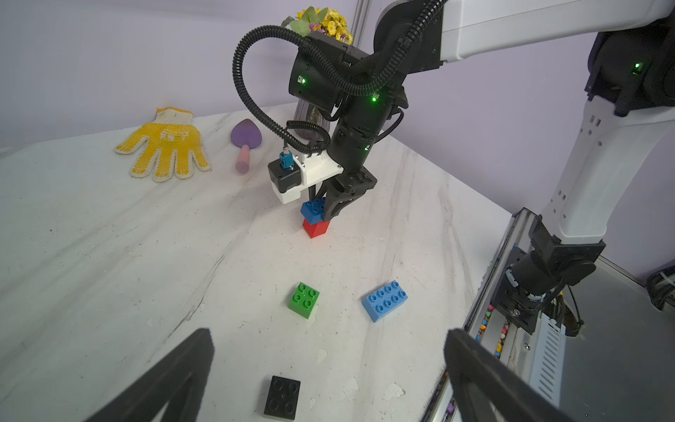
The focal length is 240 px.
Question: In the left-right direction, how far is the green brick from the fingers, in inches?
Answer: left: 1.5 inches

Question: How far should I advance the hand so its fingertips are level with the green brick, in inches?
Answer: 7.0 inches

